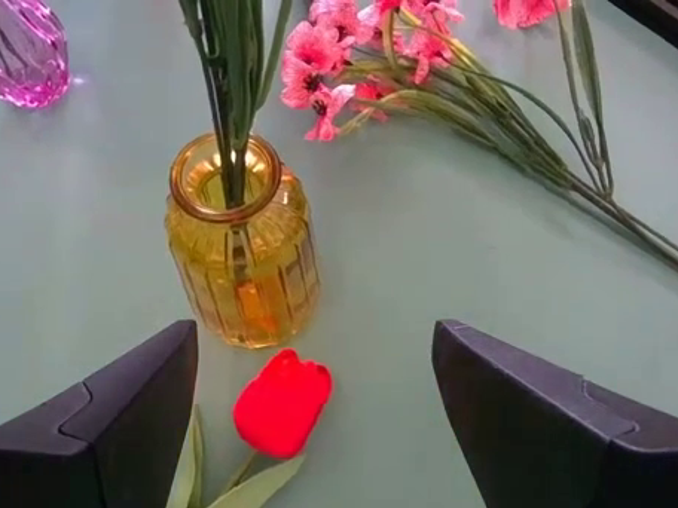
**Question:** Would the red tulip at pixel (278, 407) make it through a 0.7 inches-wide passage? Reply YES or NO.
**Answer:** NO

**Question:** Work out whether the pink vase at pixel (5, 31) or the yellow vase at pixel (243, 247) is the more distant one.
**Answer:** pink vase

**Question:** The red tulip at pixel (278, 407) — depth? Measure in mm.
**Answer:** 217

